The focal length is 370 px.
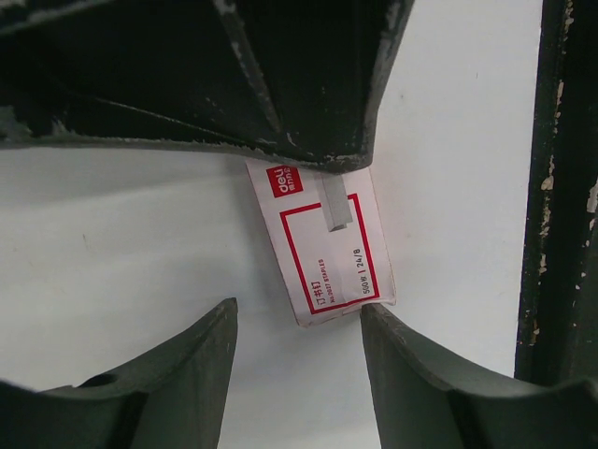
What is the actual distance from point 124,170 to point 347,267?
96mm

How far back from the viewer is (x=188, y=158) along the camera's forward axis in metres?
0.140

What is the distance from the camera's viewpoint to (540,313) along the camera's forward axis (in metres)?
0.169

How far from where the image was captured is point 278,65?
0.059 metres

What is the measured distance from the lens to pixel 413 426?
0.083 m

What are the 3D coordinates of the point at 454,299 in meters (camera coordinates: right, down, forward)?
(0.069, 0.033, 0.164)

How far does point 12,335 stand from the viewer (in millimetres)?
178

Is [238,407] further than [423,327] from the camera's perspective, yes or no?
Yes

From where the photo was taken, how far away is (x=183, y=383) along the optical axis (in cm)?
8.3

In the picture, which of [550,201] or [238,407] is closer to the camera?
[550,201]

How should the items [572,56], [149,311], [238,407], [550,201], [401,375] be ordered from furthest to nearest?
1. [238,407]
2. [149,311]
3. [550,201]
4. [572,56]
5. [401,375]

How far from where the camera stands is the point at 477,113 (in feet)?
0.436

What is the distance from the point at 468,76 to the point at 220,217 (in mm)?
107

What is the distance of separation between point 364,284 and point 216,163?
77 millimetres

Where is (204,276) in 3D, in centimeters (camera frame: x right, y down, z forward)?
(-4.3, 2.2, 16.1)

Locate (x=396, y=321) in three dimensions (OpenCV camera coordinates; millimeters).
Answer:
(30, 30, 117)

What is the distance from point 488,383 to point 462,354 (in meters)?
0.121

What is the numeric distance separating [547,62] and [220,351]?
0.492ft

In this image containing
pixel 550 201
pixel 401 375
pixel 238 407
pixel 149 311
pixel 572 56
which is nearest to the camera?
pixel 401 375

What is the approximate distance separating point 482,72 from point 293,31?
0.335 ft

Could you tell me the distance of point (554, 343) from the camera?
6.82 inches

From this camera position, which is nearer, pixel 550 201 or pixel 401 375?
pixel 401 375

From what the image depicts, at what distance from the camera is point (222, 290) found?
16.4 cm
